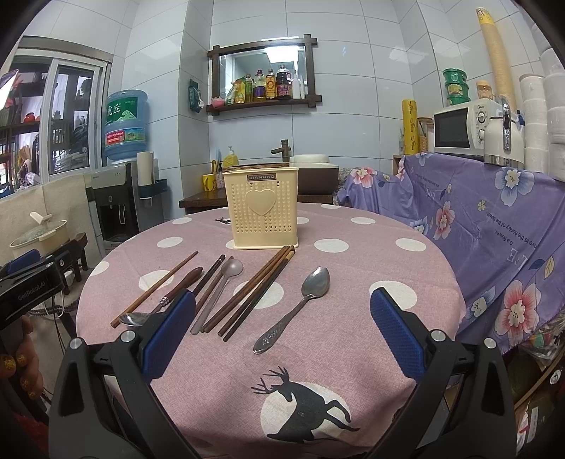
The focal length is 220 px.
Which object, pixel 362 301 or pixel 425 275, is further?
pixel 425 275

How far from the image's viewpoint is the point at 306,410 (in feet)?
0.405

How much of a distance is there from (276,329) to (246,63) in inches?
63.99

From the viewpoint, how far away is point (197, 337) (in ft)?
0.671

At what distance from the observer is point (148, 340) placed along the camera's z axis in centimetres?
6.1

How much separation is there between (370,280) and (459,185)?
657mm

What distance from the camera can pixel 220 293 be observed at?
28.7 centimetres

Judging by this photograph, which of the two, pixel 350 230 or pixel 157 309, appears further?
pixel 350 230

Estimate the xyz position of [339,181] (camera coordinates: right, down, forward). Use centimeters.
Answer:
(29.1, -23.7, 105.7)

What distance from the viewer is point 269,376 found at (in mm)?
160

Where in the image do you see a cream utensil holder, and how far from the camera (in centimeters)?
(263, 208), 40.3 centimeters

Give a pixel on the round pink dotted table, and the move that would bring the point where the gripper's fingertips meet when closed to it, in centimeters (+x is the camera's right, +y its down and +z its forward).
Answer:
(353,268), offset (11.5, 3.0, 20.7)

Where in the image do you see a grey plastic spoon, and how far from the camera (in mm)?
(218, 290), 291 mm

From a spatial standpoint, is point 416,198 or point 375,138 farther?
point 375,138

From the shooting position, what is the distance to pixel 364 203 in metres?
0.908

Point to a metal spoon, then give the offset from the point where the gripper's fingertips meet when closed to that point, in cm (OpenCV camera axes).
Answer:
(300, 303), offset (2.1, 5.7, 13.0)

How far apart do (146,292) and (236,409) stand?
0.232 meters

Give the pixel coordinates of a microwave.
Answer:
(466,128)

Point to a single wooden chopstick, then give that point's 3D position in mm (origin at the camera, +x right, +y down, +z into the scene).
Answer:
(155, 287), at (-200, 94, 292)

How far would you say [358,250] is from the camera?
1.316 feet

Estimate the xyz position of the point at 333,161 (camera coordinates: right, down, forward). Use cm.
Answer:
(33.6, -44.2, 136.4)

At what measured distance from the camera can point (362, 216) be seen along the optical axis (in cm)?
62.1

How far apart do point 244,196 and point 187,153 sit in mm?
948
